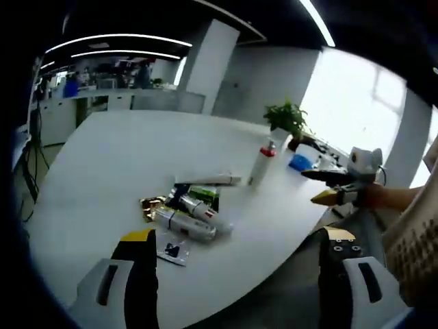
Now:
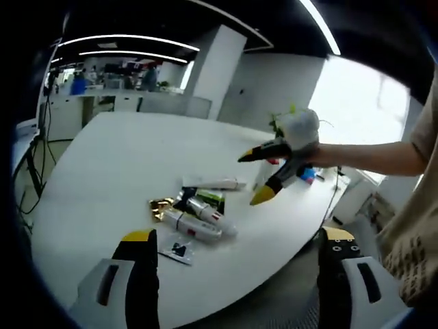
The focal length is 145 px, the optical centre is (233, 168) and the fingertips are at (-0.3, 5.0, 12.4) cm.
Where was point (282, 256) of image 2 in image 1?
[281, 254]
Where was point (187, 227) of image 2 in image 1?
[180, 227]
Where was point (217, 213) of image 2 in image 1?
[210, 210]
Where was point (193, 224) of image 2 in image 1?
[185, 223]
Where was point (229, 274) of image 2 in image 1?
[225, 274]
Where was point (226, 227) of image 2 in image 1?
[221, 225]
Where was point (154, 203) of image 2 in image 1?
[145, 202]
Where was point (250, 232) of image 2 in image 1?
[246, 228]
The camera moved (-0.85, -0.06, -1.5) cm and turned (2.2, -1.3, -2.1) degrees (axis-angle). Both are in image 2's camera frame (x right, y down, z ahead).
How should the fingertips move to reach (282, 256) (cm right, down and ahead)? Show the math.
Match in image 1: (281, 254)
Lens distortion: too large to triangulate
Depth ≈ 26.3 cm
Right of the camera ≈ 10.8 cm
Down from the camera ≈ 19.3 cm
From the fingertips = (right, down, depth) − fingertips = (10.8, 19.3, 26.3) − (-0.3, 5.0, 12.4) = (11.1, 14.3, 13.9) cm
Would the fingertips close on that exact spot? no
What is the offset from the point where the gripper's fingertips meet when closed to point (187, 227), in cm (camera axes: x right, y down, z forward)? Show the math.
Match in image 1: (180, 227)
Lens distortion: too large to triangulate
Depth ≈ 24.0 cm
Right of the camera ≈ -8.4 cm
Down from the camera ≈ 10.8 cm
From the fingertips = (right, down, depth) − fingertips = (-8.4, 10.8, 24.0) − (-0.3, 5.0, 12.4) = (-8.1, 5.8, 11.6) cm
Would the fingertips close on that exact spot? no
